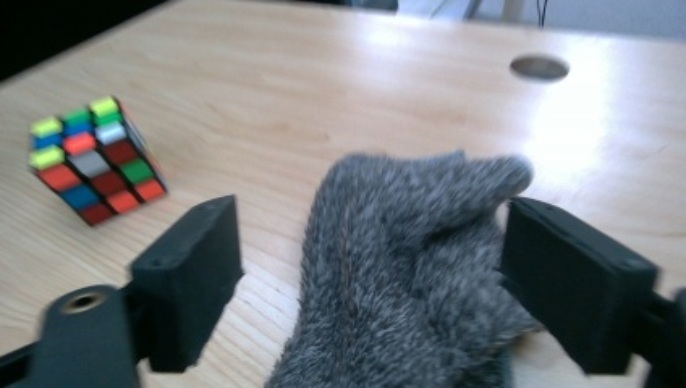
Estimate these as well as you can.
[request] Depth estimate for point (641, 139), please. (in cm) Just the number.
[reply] 25
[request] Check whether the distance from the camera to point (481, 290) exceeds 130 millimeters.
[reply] Yes
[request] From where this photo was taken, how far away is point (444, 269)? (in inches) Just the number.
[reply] 7
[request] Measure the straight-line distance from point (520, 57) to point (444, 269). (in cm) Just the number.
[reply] 27
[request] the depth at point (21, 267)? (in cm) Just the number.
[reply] 23
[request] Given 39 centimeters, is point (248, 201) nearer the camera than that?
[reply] Yes
